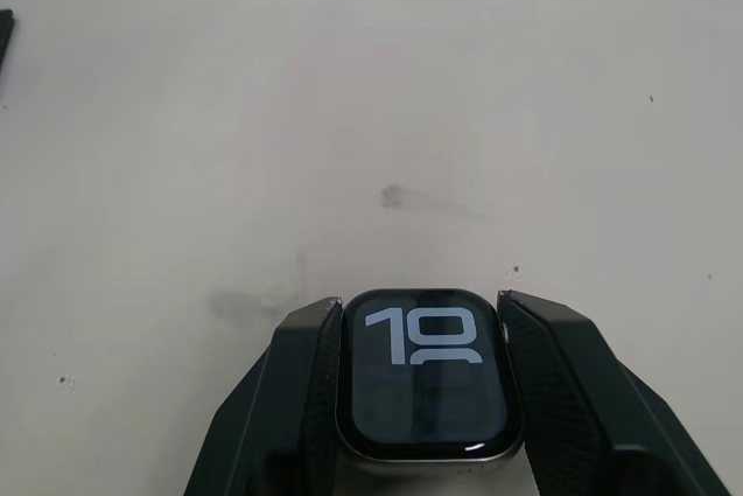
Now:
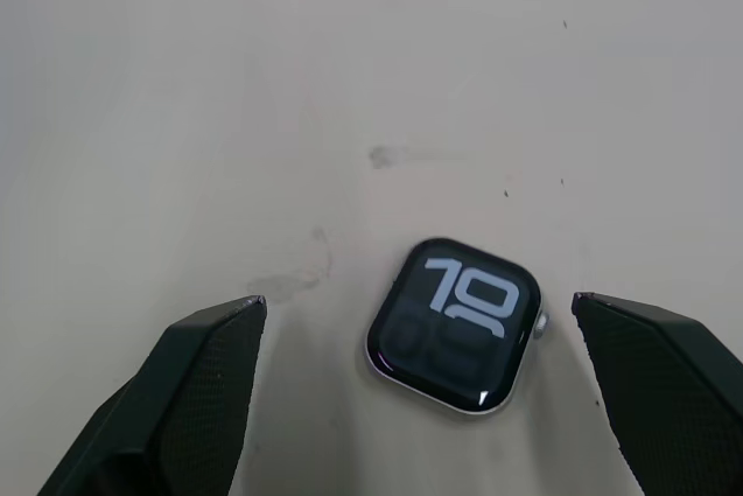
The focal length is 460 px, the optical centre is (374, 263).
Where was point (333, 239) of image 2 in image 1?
[311, 270]
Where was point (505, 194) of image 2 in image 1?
[512, 268]
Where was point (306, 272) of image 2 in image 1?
[272, 297]
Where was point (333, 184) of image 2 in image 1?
[333, 213]
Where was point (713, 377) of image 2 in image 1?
on the gripper
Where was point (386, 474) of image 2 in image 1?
out of view
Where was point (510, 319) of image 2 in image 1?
moved
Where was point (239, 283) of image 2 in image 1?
[205, 290]
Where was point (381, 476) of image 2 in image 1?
out of view
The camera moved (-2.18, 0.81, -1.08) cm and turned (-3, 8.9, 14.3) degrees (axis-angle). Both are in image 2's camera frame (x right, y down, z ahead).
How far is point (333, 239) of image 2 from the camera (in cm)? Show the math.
Match in image 1: (311, 270)
Lens distortion: small
With the camera's turn undone = (311, 270) rotated by (3, -8.9, -14.3) degrees = (238, 271)
Shift in x = 238 − 333 = -95 px
Pixels from centre = 238 − 374 = -136 px
Depth = (focal length × move right − pixels from centre × move ahead) ÷ shift = (460 × (-2.18) − (-136) × (-1.08)) ÷ (-95) = (-1002.8 − 146.88) ÷ (-95) = -1149.68 ÷ (-95) = 12.1 cm
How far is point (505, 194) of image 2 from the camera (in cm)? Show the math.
Match in image 1: (512, 268)
Lens distortion: small
With the camera's turn undone = (512, 268) rotated by (3, -8.9, -14.3) degrees = (432, 220)
Shift in x = 432 − 505 = -73 px
Pixels from centre = 432 − 374 = 58 px
Depth = (focal length × move right − pixels from centre × move ahead) ÷ shift = (460 × (-2.18) − 58 × (-1.08)) ÷ (-73) = (-1002.8 − (-62.64)) ÷ (-73) = -940.16 ÷ (-73) = 12.9 cm
